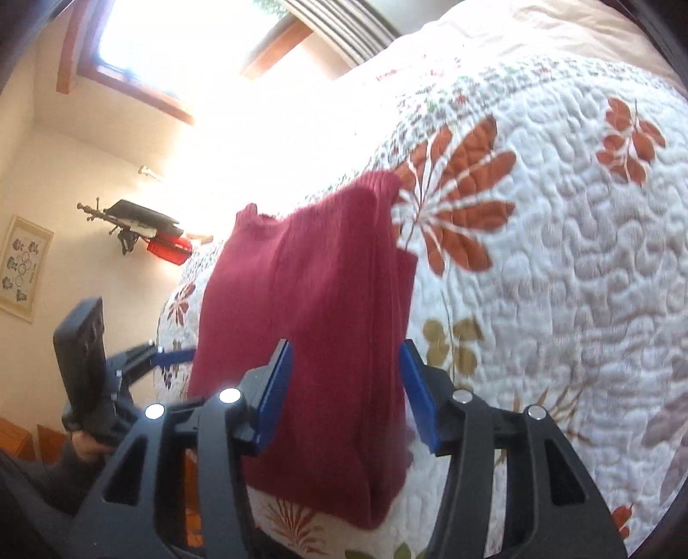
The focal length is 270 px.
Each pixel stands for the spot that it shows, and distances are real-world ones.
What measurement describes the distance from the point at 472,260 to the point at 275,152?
45.29 inches

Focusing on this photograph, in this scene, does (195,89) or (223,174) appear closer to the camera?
(195,89)

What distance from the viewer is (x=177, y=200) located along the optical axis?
2.379 metres

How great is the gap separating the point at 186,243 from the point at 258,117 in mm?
1379

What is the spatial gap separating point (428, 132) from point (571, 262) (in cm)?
18.3

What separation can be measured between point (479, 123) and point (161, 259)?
2847 millimetres

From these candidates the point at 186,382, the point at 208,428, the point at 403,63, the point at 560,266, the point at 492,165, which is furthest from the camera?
the point at 403,63

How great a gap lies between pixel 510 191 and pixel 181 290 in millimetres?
690

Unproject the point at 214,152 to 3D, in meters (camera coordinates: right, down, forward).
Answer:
(-1.240, -1.227, 2.057)

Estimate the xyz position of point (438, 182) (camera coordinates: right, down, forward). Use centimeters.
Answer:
(8.0, -8.7, 20.7)

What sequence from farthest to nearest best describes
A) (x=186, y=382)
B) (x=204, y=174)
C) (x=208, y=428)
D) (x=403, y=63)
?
(x=204, y=174) → (x=403, y=63) → (x=186, y=382) → (x=208, y=428)

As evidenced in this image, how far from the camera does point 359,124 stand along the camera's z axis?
685mm

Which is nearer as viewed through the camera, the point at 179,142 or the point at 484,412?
the point at 484,412

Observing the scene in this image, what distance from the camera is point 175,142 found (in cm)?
188.9

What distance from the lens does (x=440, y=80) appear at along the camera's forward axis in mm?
463

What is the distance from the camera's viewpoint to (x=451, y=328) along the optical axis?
0.200m

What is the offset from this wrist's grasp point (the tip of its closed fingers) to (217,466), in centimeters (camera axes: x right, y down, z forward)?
(-3.1, 0.7, -8.4)

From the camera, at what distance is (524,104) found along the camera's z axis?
0.500 ft

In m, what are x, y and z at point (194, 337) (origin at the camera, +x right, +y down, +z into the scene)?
(-0.306, 0.112, 0.462)

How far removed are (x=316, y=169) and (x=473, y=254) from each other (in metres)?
0.683

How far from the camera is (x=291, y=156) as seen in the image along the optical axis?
3.093 feet

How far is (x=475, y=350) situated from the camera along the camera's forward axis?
0.628 ft

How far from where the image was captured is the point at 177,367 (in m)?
0.512

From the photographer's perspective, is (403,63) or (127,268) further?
(127,268)

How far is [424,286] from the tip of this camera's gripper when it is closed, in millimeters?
103

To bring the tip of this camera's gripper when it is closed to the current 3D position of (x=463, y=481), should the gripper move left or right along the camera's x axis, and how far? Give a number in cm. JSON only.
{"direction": "right", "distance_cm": 2.6}

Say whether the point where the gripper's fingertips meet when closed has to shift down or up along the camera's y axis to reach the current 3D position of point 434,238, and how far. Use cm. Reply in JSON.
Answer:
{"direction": "up", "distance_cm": 7.3}
